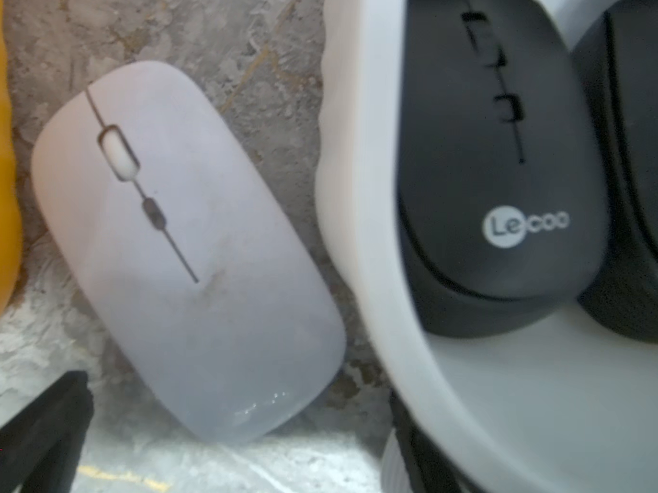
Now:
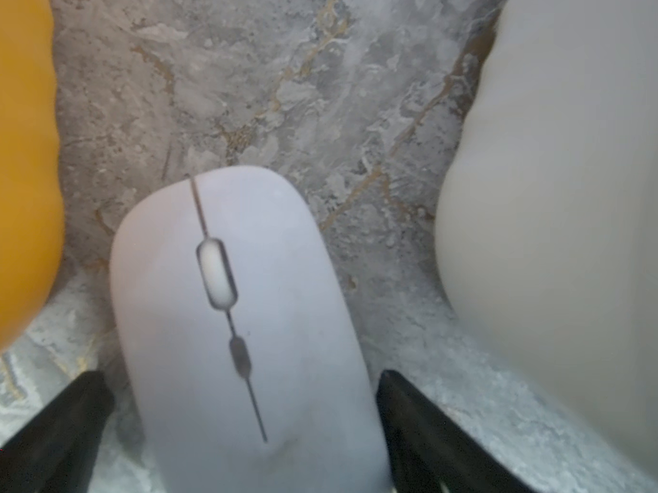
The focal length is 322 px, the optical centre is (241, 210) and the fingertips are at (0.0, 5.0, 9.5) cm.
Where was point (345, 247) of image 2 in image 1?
[247, 124]
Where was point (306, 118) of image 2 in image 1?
[193, 12]
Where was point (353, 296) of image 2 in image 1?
[261, 167]
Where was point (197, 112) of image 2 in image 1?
[92, 23]
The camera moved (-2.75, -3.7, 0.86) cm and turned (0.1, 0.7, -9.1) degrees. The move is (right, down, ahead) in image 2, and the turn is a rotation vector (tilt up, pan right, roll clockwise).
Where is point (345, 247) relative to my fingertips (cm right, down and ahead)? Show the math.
Match in image 1: (247, 124)
Lens distortion: small
Without the rotation = (247, 124) rotated by (-0.1, -0.7, 9.1) degrees = (257, 126)
Parallax in y = 126 - 247 = -121 px
Pixels from centre = 126 - 210 = -84 px
Depth = (focal length * move down - pixels from centre * move ahead) / parallax = (322 * (-3.7) - (-84) * 0.86) / (-121) = (-1191.4 - (-72.24)) / (-121) = -1119.16 / (-121) = 9.2 cm
Right of the camera = (x - centre x) * depth / focal length = (345 - 241) * 9.2 / 322 = 3.0 cm
Down from the camera = (y - centre y) * depth / focal length = (247 - 210) * 9.2 / 322 = 1.1 cm
Offset = (right, down, depth) - fingertips = (3.0, 1.1, 9.2) - (0.0, 5.0, 9.5) = (3.0, -3.9, -0.3) cm
Would the fingertips close on that exact spot? no
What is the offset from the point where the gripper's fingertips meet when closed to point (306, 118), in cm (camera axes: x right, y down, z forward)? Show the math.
Match in image 1: (193, 12)
Lens distortion: small
Without the rotation = (193, 12) rotated by (-0.1, -0.7, 9.1) degrees = (221, 7)
Parallax in y = 7 - 118 = -111 px
Pixels from centre = 7 - 210 = -203 px
Depth = (focal length * move down - pixels from centre * move ahead) / parallax = (322 * (-3.7) - (-203) * 0.86) / (-111) = (-1191.4 - (-174.58)) / (-111) = -1016.82 / (-111) = 9.2 cm
Right of the camera = (x - centre x) * depth / focal length = (306 - 241) * 9.2 / 322 = 1.9 cm
Down from the camera = (y - centre y) * depth / focal length = (118 - 210) * 9.2 / 322 = -2.6 cm
Offset = (right, down, depth) - fingertips = (1.9, -2.6, 9.2) - (0.0, 5.0, 9.5) = (1.9, -7.6, -0.3) cm
Would the fingertips close on that exact spot? no
